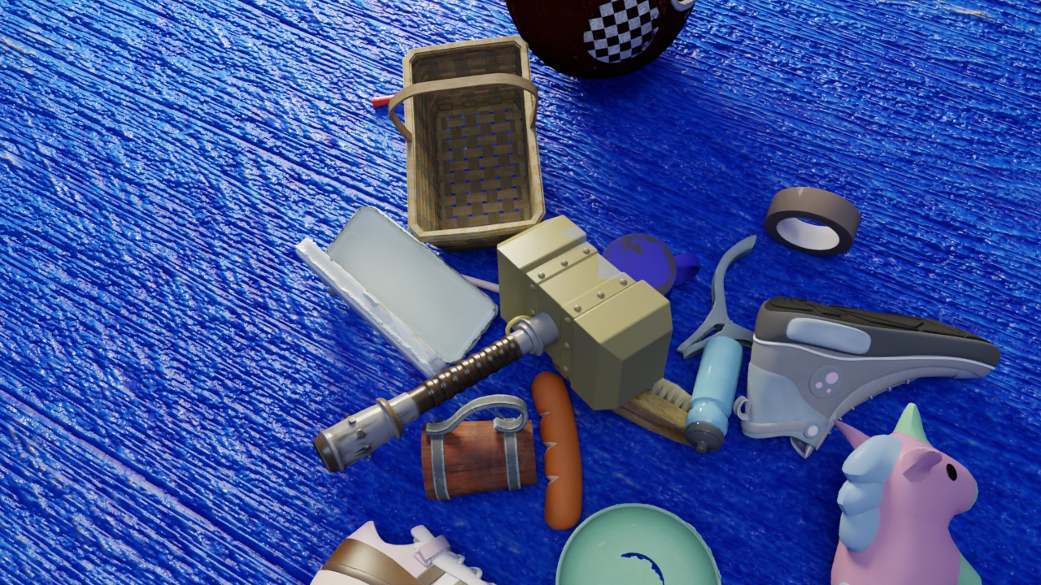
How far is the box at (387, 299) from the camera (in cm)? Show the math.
Edges: (342, 229), (470, 349)
Real span across the view ≈ 18.9 cm
Span in the image = √((470 − 342)² + (349 − 229)²) = 175 px
Focal length ≈ 750 px
Distance = focal length × real span ÷ span in the image = 750 × 18.9 ÷ 175 = 81.0 cm
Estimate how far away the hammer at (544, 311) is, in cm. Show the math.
Edges: (574, 223), (334, 472)
Real span across the view ≈ 32.3 cm
Span in the image = √((574 − 334)² + (472 − 223)²) = 346 px
Distance = focal length × real span ÷ span in the image = 750 × 32.3 ÷ 346 = 70.0 cm
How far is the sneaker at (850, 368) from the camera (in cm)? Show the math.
Edges: (754, 331), (994, 368)
Real span across the view ≈ 24.8 cm
Span in the image = √((994 − 754)² + (368 − 331)²) = 243 px
Distance = focal length × real span ÷ span in the image = 750 × 24.8 ÷ 243 = 76.5 cm
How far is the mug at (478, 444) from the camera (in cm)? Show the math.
Edges: (421, 447), (533, 447)
Real span across the view ≈ 11.5 cm
Span in the image = 533 − 421 = 112 px
Distance = focal length × real span ÷ span in the image = 750 × 11.5 ÷ 112 = 77.0 cm
